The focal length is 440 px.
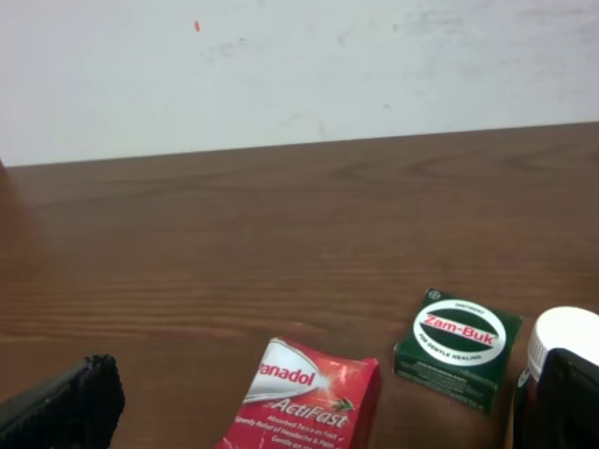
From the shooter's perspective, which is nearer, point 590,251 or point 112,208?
point 590,251

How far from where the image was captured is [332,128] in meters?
0.612

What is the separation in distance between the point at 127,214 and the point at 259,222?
16.7 cm

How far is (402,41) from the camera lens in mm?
539

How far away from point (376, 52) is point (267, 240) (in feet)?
0.950

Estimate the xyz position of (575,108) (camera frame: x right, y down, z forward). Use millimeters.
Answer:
(358, -151, 554)

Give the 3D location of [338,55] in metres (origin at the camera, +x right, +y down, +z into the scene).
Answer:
(0.050, -0.216, 0.559)

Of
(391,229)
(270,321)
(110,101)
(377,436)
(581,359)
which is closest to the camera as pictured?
(581,359)

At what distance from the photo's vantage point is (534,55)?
526mm

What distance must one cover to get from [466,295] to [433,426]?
0.114 m

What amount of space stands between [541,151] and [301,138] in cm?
30.9

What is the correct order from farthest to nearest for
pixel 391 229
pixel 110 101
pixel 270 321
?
pixel 110 101 > pixel 391 229 > pixel 270 321

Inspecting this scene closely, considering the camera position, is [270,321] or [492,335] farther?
[270,321]

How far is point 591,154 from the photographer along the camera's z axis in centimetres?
49.2

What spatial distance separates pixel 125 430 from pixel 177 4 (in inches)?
19.26

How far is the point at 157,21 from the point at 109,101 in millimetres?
141

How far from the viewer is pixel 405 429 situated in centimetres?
25.2

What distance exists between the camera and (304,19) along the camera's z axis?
0.542 m

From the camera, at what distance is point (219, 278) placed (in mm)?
395

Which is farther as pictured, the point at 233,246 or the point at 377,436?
the point at 233,246

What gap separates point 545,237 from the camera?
0.379 metres

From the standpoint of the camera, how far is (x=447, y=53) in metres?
0.540

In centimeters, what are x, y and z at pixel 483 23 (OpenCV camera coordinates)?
(22.1, -24.1, 51.5)
